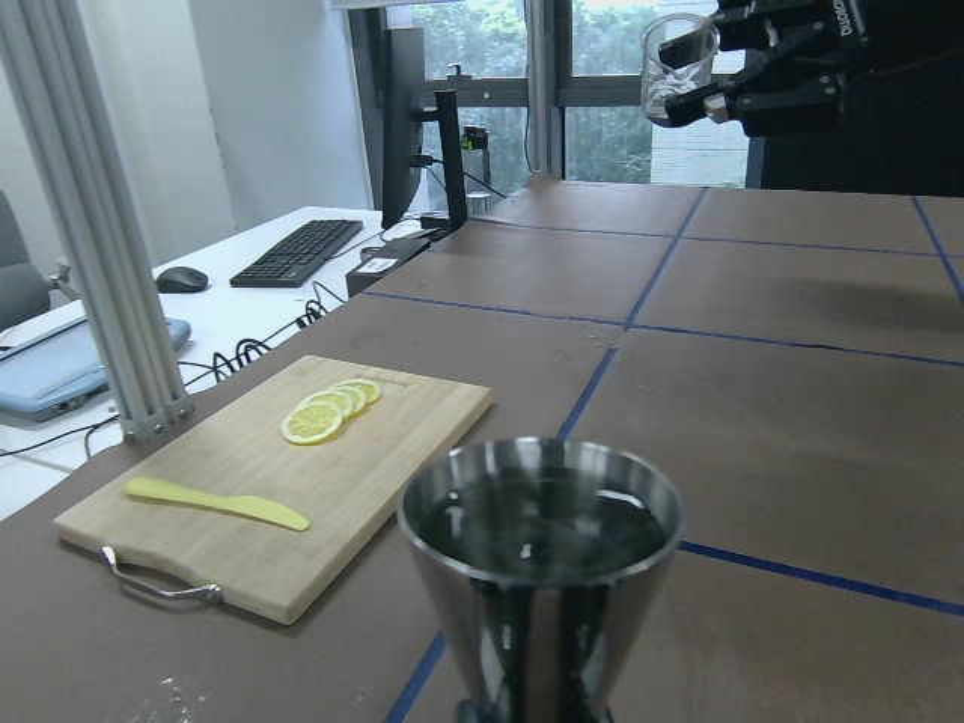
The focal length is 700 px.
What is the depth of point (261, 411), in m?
0.695
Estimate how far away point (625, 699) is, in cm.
40.7
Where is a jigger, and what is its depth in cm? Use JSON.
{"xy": [544, 538], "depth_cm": 17.1}
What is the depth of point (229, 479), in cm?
59.1
